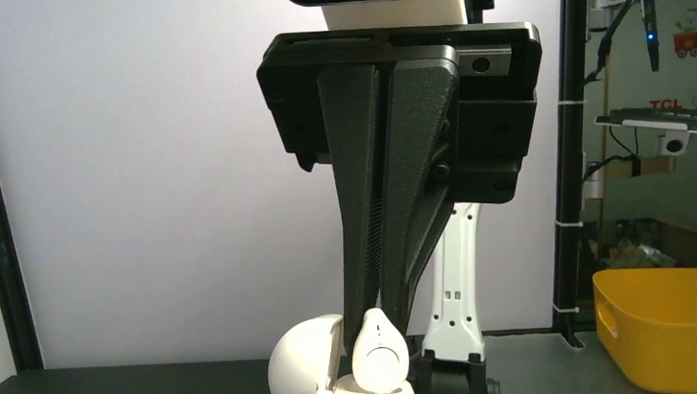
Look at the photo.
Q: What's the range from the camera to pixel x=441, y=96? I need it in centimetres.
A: 12.7 centimetres
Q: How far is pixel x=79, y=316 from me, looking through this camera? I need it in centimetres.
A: 80.3 centimetres
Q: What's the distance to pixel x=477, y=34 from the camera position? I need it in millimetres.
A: 143 millimetres
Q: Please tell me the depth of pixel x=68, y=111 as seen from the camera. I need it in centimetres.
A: 74.2 centimetres
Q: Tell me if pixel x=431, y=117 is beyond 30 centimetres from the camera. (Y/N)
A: N
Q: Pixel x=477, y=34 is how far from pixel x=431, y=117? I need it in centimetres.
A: 4.0 centimetres
